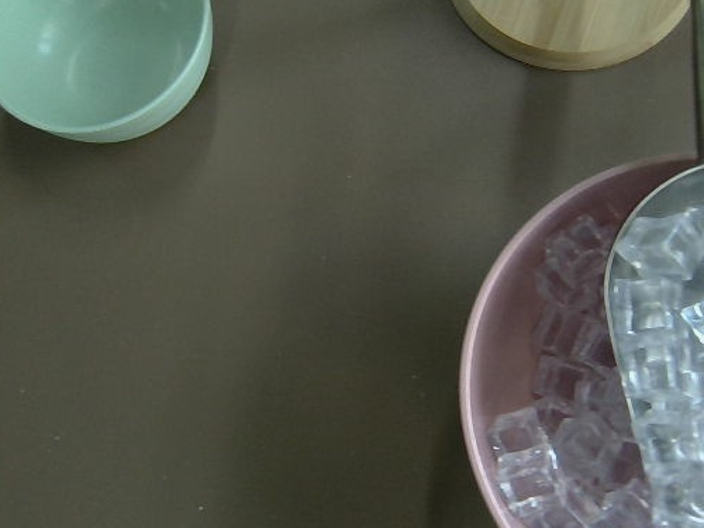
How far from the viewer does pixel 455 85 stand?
392mm

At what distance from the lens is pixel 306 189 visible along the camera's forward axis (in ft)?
1.263

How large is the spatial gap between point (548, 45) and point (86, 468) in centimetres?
35.3

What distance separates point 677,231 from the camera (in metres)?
0.261

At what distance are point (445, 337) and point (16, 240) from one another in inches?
10.37

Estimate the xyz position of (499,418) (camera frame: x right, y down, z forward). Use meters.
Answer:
(0.069, 0.073, 0.304)

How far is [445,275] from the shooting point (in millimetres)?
365

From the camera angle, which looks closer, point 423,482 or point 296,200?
point 423,482

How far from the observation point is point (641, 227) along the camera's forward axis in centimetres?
26.2

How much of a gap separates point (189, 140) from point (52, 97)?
0.279 feet

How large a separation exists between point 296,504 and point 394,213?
0.170 m

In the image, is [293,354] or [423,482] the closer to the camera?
[423,482]

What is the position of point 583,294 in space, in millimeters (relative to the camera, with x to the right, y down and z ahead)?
(107, 14, 303)

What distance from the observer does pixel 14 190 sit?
0.401 metres

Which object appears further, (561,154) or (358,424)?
(561,154)

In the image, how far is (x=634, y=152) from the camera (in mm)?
372

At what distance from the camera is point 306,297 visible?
370 millimetres

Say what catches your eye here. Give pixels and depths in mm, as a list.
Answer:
- scoop (638, 444): 254 mm
